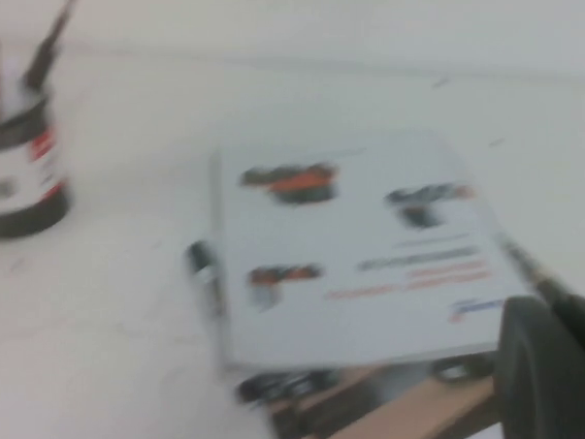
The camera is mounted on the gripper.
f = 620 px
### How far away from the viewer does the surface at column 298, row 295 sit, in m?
0.435 meters

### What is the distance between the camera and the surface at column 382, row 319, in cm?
41.5 centimeters

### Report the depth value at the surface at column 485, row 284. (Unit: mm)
443 millimeters

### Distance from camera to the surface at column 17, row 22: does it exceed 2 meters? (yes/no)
No

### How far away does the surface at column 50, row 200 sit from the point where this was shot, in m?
0.508 meters

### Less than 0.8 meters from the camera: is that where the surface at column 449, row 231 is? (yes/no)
Yes

